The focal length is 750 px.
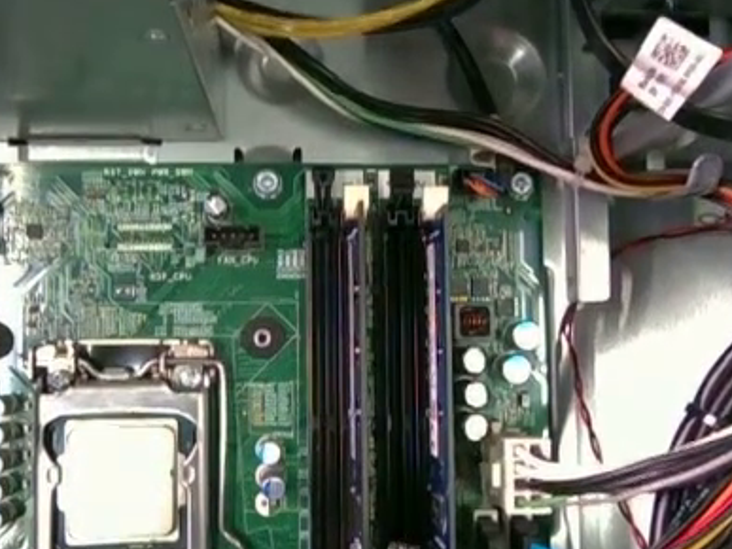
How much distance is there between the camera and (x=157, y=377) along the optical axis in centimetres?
20.2

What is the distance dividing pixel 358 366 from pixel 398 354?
11mm

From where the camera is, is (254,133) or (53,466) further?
(254,133)

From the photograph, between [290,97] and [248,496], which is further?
[290,97]

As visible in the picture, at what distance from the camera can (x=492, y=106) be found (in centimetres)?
22.9

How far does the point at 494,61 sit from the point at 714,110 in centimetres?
8.9

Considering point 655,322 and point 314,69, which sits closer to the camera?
point 314,69

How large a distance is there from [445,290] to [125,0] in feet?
0.348

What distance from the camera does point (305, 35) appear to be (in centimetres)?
19.4

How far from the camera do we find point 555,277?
226 mm

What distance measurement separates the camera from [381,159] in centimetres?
22.5

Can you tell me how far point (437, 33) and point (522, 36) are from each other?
2.6cm

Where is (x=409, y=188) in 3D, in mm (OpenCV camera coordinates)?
(12, -23, 204)

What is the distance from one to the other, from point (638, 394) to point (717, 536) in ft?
0.245

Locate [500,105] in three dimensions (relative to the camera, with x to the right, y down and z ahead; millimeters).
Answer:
(41, -51, 232)

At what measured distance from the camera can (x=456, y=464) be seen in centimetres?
20.7

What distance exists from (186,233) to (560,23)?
0.131 metres

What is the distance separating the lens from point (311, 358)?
207mm

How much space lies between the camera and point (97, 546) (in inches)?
7.65

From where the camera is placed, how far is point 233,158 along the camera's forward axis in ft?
0.730

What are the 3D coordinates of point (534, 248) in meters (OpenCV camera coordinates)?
(0.048, -0.007, 0.219)
